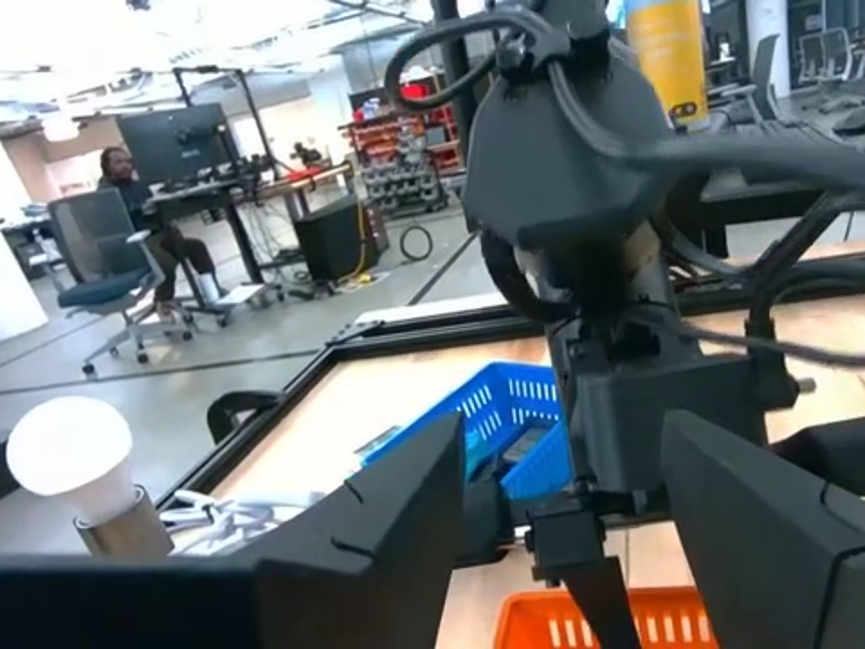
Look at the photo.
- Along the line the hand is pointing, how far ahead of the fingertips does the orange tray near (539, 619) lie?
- 9.6 centimeters.
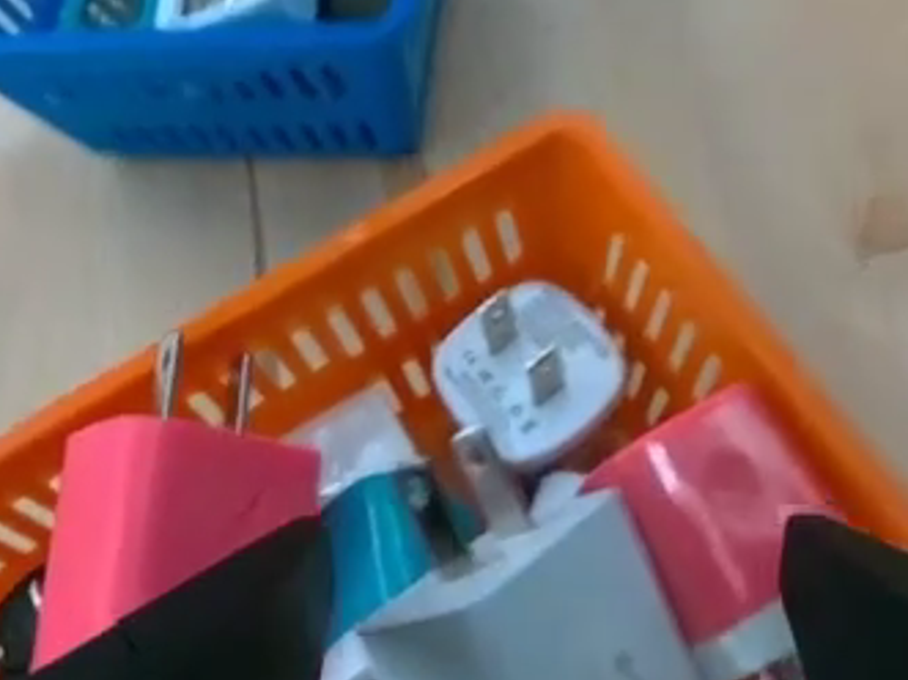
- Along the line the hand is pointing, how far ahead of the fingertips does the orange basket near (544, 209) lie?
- 6.2 centimeters.
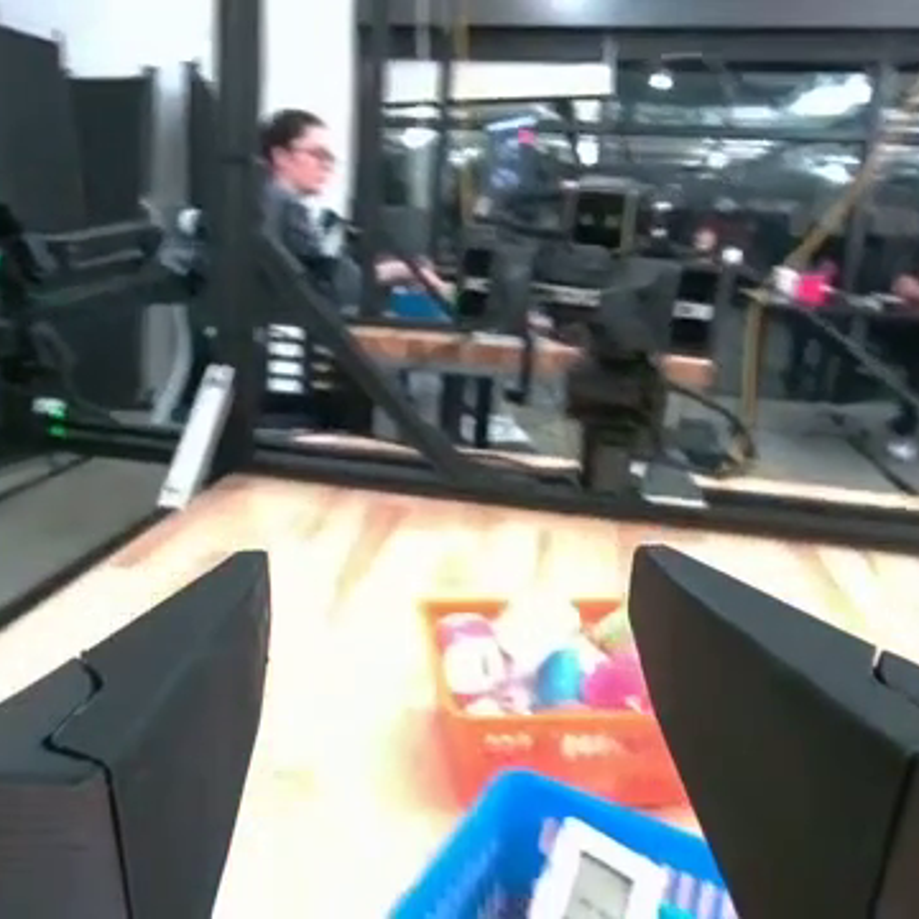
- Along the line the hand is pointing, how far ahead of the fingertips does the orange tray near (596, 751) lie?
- 20.0 centimeters.
